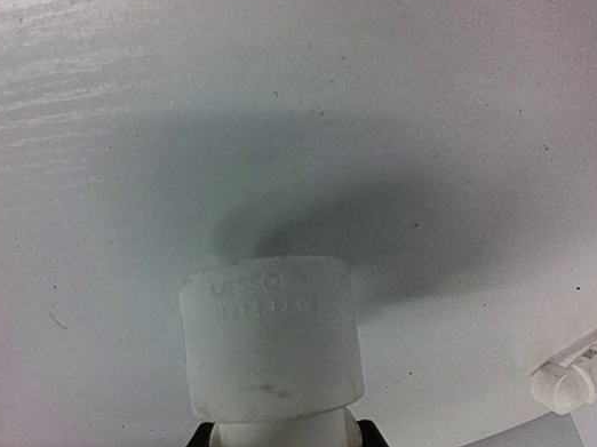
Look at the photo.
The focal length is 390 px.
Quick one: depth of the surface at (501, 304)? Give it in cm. 15.6
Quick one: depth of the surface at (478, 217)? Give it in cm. 11.0
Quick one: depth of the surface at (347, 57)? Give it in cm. 7.0
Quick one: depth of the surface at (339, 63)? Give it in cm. 7.0
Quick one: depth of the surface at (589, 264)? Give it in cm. 15.4
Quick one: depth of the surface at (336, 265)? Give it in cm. 8.7
